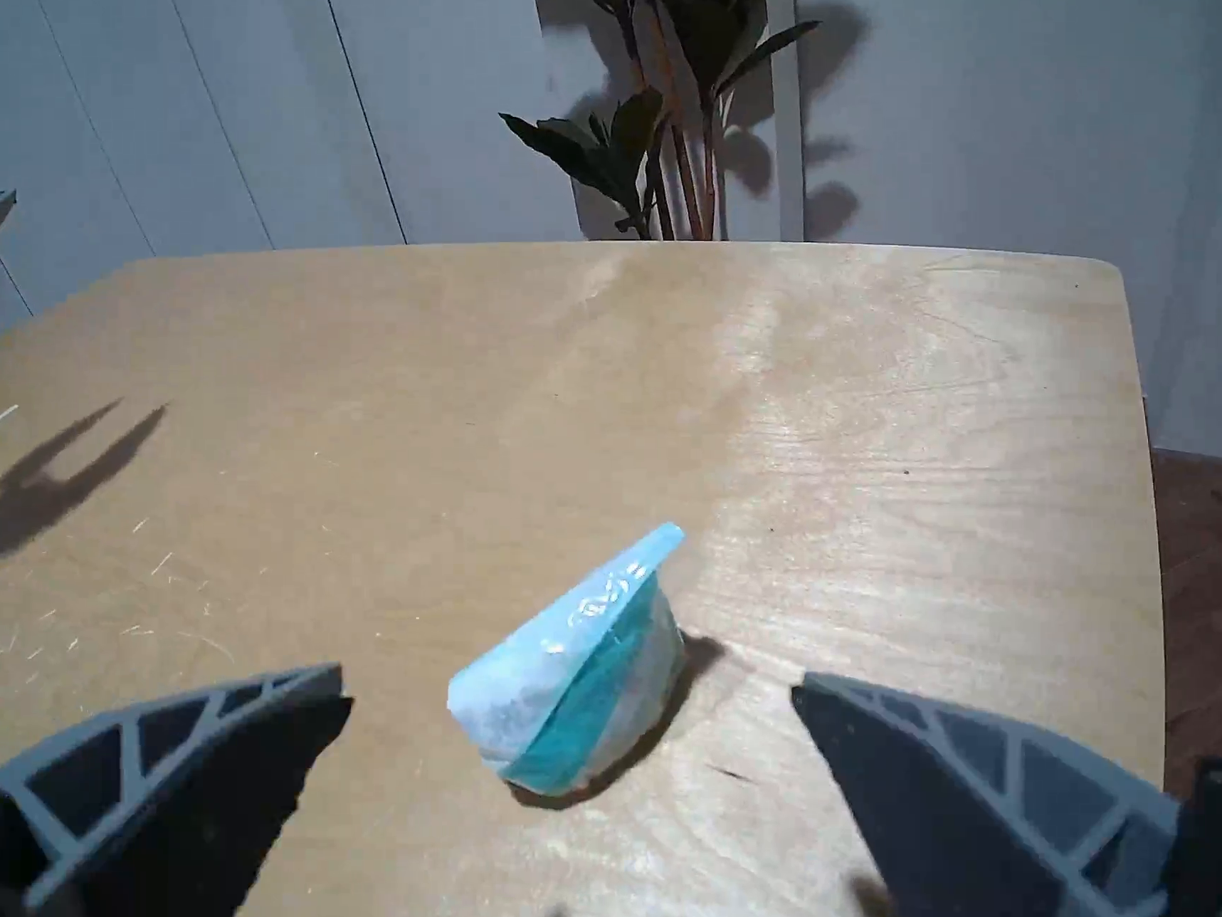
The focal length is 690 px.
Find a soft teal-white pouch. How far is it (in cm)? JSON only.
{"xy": [575, 687], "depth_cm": 19.1}
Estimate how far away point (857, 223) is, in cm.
152.3
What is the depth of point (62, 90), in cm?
159.0
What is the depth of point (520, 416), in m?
0.382
